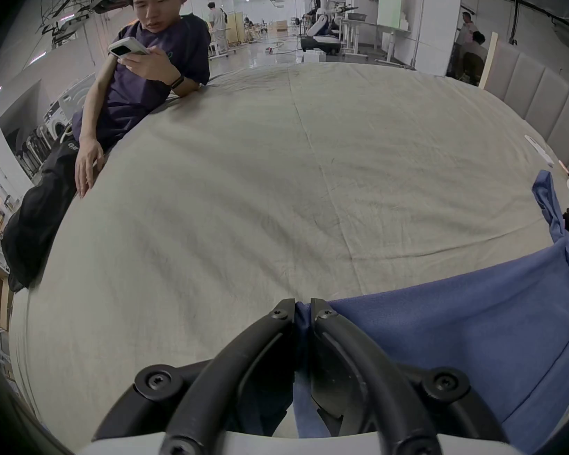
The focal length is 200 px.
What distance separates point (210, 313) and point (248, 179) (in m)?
0.16

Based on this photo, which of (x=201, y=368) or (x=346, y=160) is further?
(x=346, y=160)

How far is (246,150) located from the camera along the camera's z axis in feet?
0.91

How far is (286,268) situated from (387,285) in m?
0.09

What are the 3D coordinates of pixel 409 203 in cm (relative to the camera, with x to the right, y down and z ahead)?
(14.6, -2.6, 20.0)

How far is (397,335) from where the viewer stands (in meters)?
0.10

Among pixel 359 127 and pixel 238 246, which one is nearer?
pixel 238 246

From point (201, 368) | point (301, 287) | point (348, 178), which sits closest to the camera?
point (201, 368)

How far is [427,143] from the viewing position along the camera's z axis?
26.2 centimetres

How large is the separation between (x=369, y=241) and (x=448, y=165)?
21.4cm

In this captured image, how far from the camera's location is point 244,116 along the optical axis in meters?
0.34

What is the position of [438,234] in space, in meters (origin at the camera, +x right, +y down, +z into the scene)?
(0.168, 0.011, 0.174)

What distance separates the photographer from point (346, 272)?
16.8 centimetres

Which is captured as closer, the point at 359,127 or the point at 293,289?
the point at 293,289

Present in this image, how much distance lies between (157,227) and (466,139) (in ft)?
1.92

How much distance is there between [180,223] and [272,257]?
0.12 metres

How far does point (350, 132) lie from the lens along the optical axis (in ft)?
0.93

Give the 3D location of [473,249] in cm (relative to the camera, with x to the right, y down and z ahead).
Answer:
(21.7, 3.1, 15.7)

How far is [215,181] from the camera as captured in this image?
24.5 centimetres

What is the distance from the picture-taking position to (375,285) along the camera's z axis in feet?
0.52

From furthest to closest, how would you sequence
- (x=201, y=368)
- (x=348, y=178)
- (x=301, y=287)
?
1. (x=348, y=178)
2. (x=301, y=287)
3. (x=201, y=368)

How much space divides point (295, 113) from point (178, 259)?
0.31 meters

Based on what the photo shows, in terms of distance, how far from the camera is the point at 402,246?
0.17 meters
